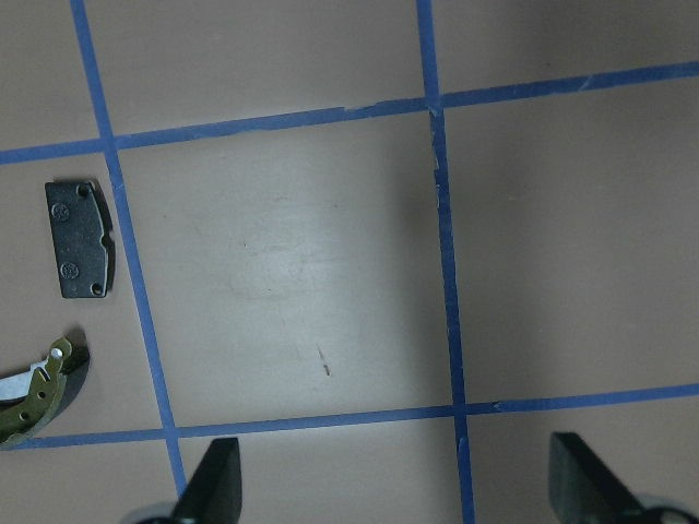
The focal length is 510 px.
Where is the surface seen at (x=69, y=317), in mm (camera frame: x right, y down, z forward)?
(-228, 43, 408)

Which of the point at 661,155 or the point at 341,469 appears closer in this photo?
the point at 661,155

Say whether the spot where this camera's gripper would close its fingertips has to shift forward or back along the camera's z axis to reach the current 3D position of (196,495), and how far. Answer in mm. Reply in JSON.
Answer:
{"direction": "back", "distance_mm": 46}

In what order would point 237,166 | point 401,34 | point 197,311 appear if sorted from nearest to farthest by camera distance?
1. point 401,34
2. point 237,166
3. point 197,311

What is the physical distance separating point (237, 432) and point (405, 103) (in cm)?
29.6

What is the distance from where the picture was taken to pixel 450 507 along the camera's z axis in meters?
0.430

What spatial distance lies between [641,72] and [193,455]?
0.453 meters

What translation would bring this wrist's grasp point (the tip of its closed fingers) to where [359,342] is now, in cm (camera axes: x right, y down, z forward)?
(-0.7, 0.4, 24.1)

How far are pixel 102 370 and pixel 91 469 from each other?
9.6 centimetres

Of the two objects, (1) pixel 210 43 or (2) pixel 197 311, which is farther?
(2) pixel 197 311

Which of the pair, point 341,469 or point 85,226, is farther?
point 341,469

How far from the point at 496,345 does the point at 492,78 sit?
0.198 metres

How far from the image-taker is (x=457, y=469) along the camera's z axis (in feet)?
1.384

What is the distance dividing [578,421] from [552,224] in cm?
16.3

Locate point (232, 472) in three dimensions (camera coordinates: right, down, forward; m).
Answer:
(-0.032, 0.056, 0.136)

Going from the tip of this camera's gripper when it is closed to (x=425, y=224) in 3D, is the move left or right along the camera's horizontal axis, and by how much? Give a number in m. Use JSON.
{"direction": "right", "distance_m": 0.042}

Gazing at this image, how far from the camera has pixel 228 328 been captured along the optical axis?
40.4 cm

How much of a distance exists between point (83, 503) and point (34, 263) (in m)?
0.220

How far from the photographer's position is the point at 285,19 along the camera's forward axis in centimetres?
35.0

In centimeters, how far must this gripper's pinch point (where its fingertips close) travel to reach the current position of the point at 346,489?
30.3

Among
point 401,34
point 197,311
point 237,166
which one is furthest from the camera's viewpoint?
point 197,311

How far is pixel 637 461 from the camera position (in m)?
0.412

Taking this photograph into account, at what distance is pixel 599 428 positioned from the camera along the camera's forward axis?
1.334 feet

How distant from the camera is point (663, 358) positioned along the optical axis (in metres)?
0.391

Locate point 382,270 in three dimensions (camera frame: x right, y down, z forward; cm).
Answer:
(2.3, 0.5, 38.7)

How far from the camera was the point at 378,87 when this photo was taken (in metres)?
0.357

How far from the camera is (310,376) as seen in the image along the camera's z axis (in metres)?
0.409
